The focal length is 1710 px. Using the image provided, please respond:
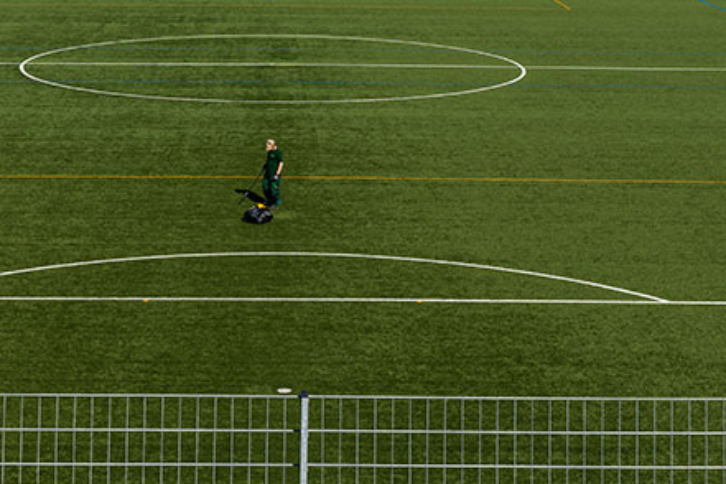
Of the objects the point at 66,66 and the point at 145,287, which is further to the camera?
the point at 66,66

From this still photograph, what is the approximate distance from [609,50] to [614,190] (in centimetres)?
2306

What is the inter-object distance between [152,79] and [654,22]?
2456 cm

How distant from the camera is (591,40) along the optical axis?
59868 millimetres

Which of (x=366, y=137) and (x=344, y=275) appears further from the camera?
(x=366, y=137)

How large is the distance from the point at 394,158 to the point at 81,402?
58.5 ft

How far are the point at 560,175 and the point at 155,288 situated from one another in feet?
41.1

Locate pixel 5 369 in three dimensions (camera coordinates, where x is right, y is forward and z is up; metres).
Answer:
(-4.70, 22.39, -1.68)

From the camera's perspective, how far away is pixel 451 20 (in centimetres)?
6534

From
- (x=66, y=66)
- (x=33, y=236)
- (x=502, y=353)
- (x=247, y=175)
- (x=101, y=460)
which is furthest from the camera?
(x=66, y=66)

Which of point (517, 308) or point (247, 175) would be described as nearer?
point (517, 308)

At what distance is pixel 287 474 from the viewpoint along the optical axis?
17385 millimetres

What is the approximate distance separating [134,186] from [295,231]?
4.98 m

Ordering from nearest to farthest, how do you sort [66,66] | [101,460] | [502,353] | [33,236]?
[101,460] → [502,353] → [33,236] → [66,66]

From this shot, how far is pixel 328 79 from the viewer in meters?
49.5

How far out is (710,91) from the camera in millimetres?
48473

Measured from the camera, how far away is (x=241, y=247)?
29.4m

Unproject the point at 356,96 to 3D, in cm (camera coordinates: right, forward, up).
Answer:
(-18, 4653, 397)

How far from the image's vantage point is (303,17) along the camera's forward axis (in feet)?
215

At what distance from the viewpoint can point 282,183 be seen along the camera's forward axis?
114 ft

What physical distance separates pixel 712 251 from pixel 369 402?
10487mm

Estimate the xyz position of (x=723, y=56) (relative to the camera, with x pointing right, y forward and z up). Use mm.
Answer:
(11680, 55819, 6012)

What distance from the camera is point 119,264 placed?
28059mm
